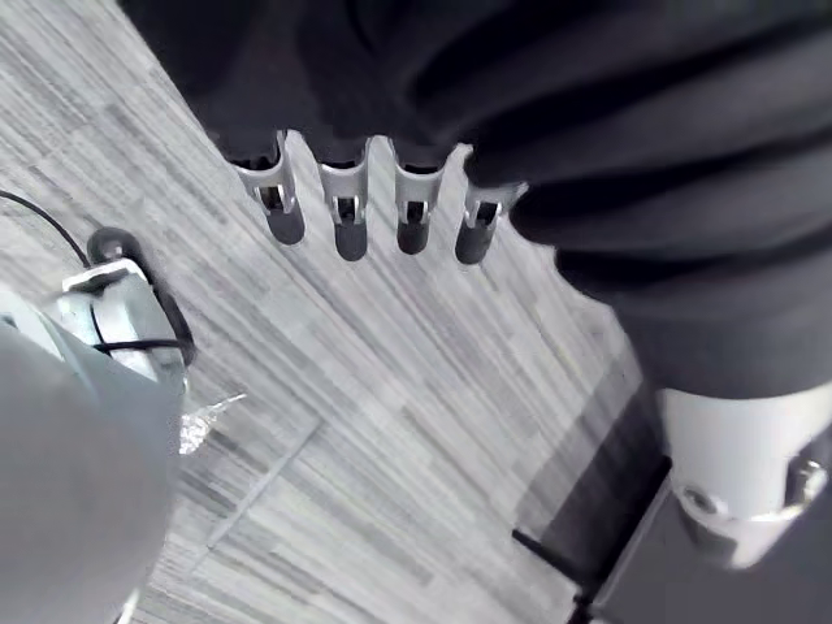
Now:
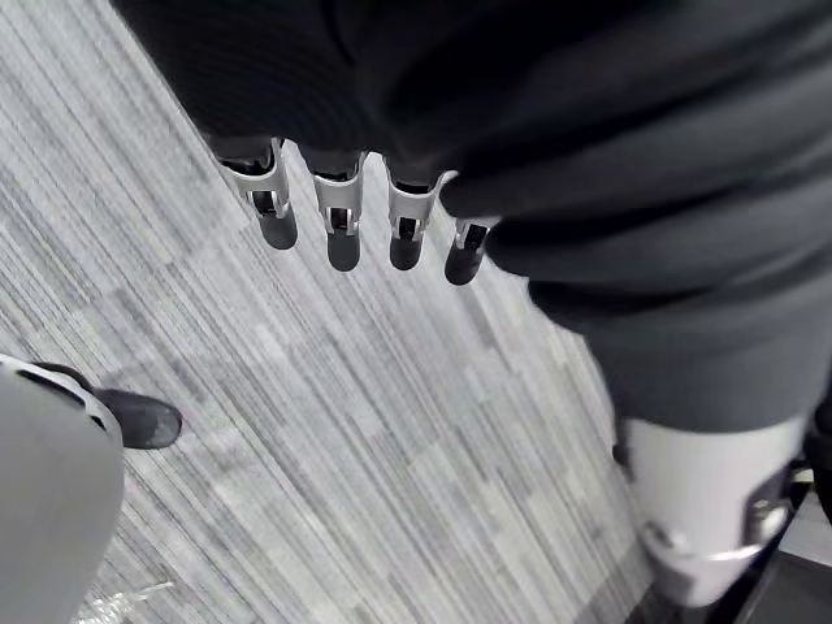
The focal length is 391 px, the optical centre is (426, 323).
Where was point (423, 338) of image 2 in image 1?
hidden
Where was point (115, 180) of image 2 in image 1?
out of view
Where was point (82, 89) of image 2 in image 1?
out of view
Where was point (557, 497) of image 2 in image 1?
[542, 326]
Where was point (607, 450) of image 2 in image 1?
hidden
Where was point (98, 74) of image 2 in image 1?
out of view
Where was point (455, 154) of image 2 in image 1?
on the gripper
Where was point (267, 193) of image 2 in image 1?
on the gripper
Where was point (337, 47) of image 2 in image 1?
on the gripper
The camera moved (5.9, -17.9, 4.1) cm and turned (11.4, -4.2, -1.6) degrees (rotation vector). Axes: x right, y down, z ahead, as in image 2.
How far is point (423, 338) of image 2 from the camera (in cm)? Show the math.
Match in image 1: hidden, so can't triangulate
Depth ≈ 72.7 cm
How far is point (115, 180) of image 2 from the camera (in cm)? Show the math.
Match in image 1: out of view, so can't triangulate
Depth ≈ 52.7 cm
